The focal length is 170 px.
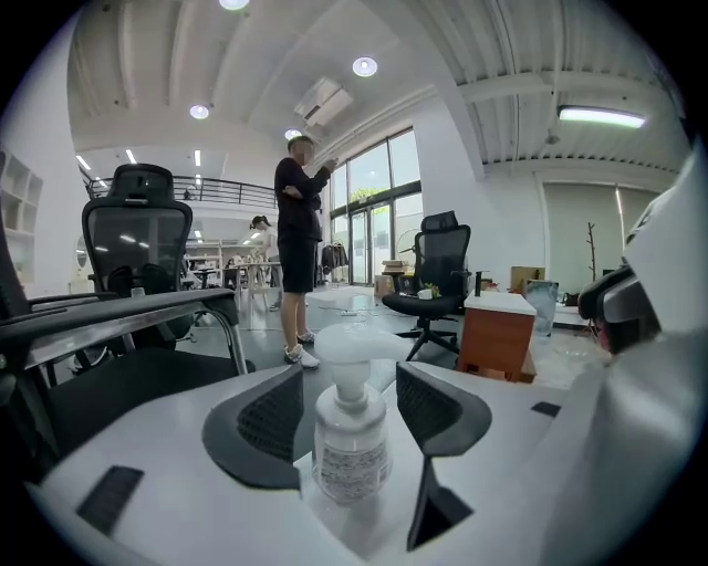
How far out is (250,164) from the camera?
4.437m

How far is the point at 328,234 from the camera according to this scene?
5812mm

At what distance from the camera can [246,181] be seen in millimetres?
4558

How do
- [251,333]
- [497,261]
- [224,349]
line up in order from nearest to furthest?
1. [224,349]
2. [251,333]
3. [497,261]

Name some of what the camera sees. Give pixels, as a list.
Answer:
- small clear pump bottle (352, 433)

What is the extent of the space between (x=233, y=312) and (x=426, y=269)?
139.3cm

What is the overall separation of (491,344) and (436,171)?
3572 mm

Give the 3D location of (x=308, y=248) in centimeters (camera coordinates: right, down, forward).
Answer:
(-26.8, -23.9, 104.9)

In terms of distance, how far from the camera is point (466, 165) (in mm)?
2415

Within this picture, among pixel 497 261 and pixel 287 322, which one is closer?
pixel 287 322

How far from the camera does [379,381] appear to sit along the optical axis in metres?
0.918

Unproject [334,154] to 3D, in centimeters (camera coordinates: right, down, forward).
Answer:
(-50.0, -444.3, 479.4)

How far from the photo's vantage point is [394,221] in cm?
403.1

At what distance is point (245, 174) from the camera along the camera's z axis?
4449 mm

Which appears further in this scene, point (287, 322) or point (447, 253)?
point (447, 253)

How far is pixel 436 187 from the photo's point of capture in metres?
2.927

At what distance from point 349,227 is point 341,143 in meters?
2.788

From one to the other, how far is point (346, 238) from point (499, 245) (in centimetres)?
410.1
